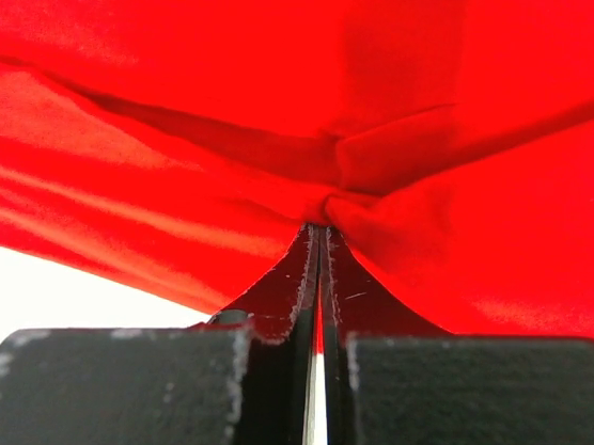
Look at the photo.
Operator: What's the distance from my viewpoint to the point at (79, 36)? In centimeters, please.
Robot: 15.0 centimeters.
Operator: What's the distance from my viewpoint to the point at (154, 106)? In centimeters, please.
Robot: 15.3 centimeters.
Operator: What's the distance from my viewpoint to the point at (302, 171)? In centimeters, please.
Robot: 14.5 centimeters.
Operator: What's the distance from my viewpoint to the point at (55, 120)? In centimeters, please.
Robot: 16.9 centimeters.
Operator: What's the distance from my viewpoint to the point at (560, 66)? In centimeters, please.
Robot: 10.7 centimeters.
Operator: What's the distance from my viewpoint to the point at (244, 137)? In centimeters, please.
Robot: 14.7 centimeters.
